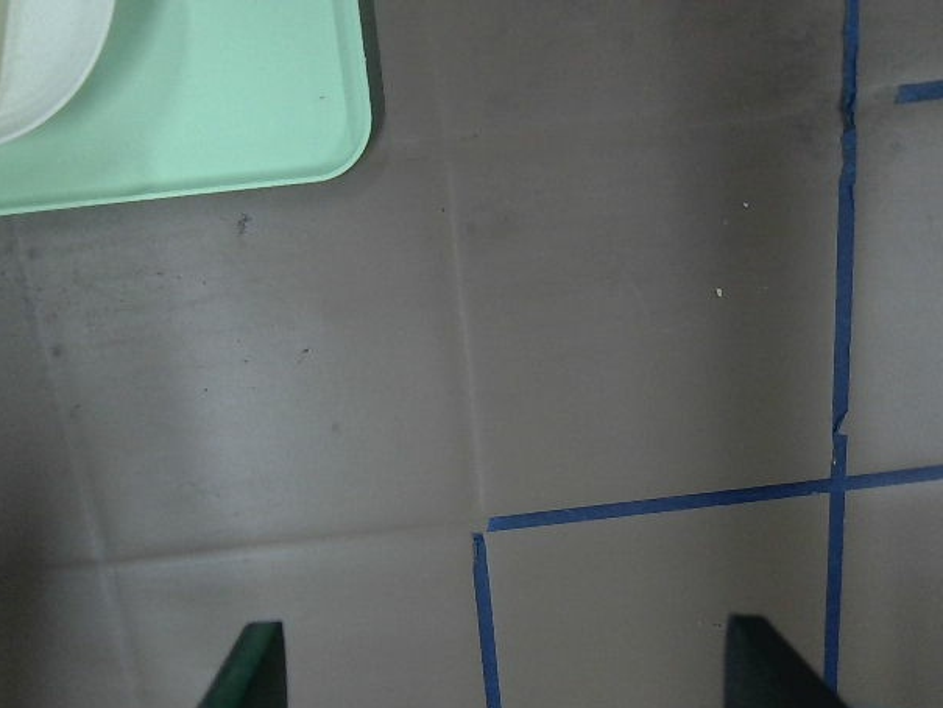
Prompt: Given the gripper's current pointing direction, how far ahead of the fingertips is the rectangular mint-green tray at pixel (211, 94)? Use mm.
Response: Roughly 254 mm ahead of the tips.

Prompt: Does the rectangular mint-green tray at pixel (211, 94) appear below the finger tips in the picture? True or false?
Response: False.

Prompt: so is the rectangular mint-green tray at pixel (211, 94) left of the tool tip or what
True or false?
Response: True.

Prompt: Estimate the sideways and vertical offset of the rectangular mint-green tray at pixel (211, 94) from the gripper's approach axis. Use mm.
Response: Shift 144 mm to the left and 187 mm up.

